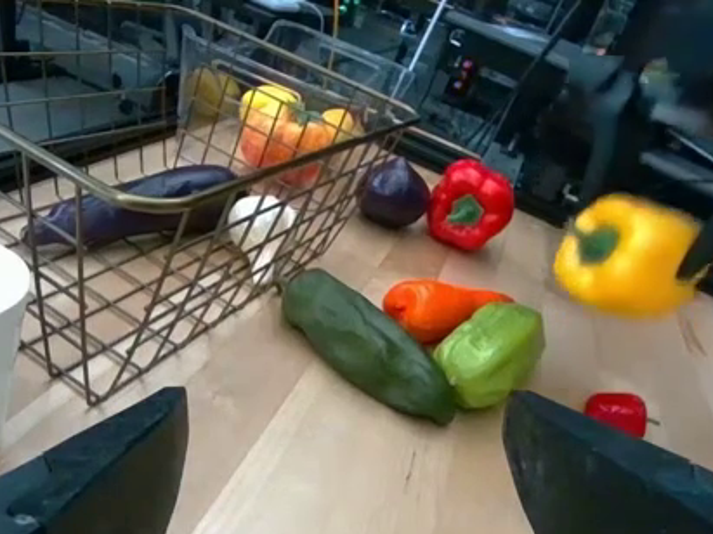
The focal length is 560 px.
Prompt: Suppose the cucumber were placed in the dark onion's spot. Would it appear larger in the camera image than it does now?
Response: no

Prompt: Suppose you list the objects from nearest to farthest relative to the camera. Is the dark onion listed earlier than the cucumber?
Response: no

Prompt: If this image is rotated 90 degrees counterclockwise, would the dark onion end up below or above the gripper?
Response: above

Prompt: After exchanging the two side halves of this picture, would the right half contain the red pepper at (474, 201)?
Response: no

